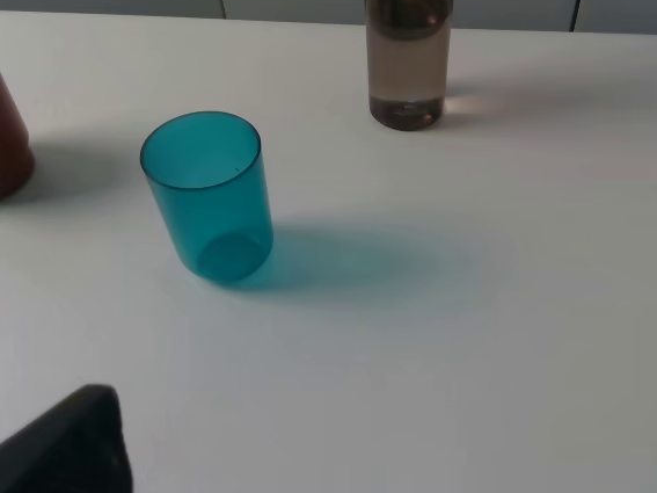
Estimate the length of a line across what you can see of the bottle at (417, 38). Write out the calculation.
Actual size: about 6.1 cm
Edges: (366, 38), (449, 38)
Size in pixels = 449 - 366 = 83 px
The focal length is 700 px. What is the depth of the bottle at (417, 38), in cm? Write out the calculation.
Depth = focal length * actual size / size in pixels = 700 * 6.1 / 83 = 51.4 cm
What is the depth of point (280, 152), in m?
0.552
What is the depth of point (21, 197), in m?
0.516
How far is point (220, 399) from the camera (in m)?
0.409
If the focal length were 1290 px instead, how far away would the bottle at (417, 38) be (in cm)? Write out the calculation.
Depth = focal length * actual size / size in pixels = 1290 * 6.1 / 83 = 94.8 cm
